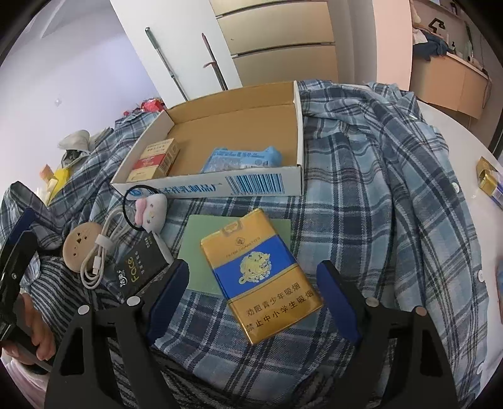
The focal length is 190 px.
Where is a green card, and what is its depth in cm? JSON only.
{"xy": [201, 226], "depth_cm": 16.9}
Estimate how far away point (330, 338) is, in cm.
9.4
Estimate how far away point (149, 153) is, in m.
0.248
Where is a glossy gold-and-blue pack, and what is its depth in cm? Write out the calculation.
Position in the image: (268, 291)
Edges: (224, 295), (292, 255)
Apparent size = √((292 − 224)² + (295 − 255)²) = 79 px
Real size ≈ 5.1 cm
Distance from the camera = focal length × real size ÷ apparent size = 190 × 5.1 ÷ 79 = 12.3 cm
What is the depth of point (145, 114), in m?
0.388
